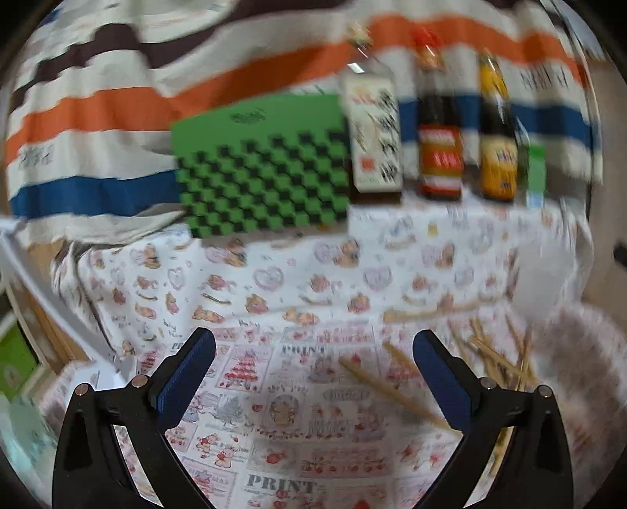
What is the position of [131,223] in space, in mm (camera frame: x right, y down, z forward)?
(-265, -55, 277)

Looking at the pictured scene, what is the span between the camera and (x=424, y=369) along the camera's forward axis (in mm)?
93

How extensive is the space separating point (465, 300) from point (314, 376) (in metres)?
0.247

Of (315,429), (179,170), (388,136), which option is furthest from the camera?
(388,136)

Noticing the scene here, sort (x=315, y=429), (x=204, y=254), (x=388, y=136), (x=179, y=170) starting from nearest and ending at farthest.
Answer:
1. (x=315, y=429)
2. (x=179, y=170)
3. (x=388, y=136)
4. (x=204, y=254)

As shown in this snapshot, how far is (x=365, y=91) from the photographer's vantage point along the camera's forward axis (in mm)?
223

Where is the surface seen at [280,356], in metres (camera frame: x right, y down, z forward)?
(-0.037, 0.113, 0.267)

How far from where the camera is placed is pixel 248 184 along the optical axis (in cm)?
22.1

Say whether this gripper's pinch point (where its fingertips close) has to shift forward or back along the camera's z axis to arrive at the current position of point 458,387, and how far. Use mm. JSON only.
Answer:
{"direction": "back", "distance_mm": 67}

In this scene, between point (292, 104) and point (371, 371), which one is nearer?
point (292, 104)

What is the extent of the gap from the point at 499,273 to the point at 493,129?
21.7 cm

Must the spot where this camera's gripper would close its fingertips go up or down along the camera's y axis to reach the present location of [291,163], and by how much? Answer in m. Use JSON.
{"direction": "up", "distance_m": 0.127}

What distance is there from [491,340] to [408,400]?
0.147 metres

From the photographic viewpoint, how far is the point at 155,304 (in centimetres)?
30.9

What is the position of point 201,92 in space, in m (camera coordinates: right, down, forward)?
(-0.146, -0.222, 0.233)

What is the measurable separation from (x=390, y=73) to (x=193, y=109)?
257 mm

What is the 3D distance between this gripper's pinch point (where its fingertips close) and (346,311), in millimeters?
190

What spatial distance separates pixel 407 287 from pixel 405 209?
0.103 m

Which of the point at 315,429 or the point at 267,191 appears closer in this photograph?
the point at 315,429

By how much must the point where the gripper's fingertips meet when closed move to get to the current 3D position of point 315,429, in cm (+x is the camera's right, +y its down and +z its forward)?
(0.3, 11.3, 4.4)

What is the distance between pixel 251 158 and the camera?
0.686ft

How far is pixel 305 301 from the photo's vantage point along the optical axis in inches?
11.96

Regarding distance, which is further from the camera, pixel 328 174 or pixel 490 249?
pixel 490 249

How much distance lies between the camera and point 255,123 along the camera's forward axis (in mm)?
194

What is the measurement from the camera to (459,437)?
13.6 cm

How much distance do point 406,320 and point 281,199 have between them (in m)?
0.226

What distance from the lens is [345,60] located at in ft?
0.884
